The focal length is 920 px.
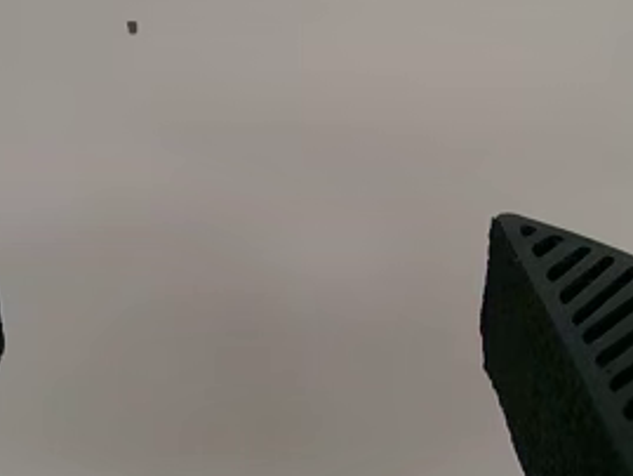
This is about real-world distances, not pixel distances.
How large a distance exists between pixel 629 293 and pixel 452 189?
0.723 ft

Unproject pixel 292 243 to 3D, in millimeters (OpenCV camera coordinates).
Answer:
(-8, 2, 305)

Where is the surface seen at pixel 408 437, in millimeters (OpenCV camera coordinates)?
(28, 60, 277)

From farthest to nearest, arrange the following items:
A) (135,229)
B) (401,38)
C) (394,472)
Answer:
(401,38), (135,229), (394,472)

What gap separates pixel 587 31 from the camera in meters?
0.38

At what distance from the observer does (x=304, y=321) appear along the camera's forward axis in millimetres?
292

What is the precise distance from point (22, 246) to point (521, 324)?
20.7 centimetres

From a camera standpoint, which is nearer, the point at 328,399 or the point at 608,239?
the point at 328,399

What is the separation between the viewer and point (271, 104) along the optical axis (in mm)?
335

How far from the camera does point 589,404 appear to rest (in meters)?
0.10

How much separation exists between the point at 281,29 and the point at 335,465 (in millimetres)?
171

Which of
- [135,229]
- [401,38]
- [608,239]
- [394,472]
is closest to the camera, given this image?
[394,472]

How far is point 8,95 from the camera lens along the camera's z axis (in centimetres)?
31.8

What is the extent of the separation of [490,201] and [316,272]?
72 millimetres

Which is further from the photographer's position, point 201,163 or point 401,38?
point 401,38

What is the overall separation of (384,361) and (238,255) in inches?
2.29

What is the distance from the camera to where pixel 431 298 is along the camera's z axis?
30.4 centimetres

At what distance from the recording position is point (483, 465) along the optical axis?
0.28 meters

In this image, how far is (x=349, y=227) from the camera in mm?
312

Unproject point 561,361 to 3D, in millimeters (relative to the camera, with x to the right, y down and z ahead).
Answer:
(28, 14, 105)

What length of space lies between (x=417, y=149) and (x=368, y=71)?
0.128 feet

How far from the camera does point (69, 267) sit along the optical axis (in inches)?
11.33

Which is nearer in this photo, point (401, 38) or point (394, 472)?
point (394, 472)
